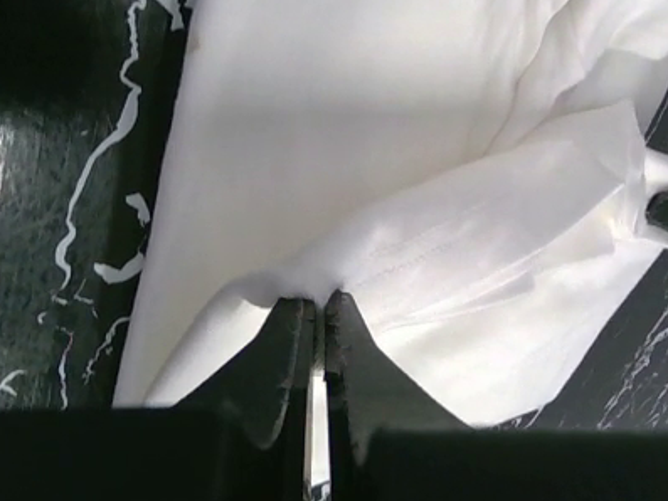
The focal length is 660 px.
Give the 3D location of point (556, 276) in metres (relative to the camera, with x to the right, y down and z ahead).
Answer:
(0.086, 0.010, 0.256)

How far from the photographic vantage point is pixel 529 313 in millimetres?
263

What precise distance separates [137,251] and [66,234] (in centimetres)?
2.2

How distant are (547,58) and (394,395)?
0.558 ft

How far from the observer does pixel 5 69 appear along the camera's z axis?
0.457 ft

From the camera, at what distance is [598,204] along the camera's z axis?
0.237 meters

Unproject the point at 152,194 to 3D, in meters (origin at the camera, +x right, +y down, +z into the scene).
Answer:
(-0.050, -0.016, 0.179)

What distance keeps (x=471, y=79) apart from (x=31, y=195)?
136 millimetres

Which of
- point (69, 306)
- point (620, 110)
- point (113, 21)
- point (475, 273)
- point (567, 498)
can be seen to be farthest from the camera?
point (620, 110)

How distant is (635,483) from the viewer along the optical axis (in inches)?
1.27

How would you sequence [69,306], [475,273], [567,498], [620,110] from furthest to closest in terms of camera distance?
[620,110]
[475,273]
[69,306]
[567,498]

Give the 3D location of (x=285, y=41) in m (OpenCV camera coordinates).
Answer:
(-0.013, -0.054, 0.166)

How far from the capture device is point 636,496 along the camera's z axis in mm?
32

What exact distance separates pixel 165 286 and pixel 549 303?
0.156 m

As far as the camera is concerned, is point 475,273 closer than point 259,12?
No

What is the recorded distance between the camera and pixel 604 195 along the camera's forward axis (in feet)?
0.784

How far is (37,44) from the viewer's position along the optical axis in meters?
0.140

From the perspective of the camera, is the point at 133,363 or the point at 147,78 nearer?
the point at 147,78

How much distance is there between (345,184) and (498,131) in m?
0.064

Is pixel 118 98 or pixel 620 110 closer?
pixel 118 98

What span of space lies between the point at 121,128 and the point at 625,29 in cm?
17.2

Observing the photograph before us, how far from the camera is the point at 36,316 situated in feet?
0.595

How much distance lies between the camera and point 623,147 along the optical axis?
0.790 feet
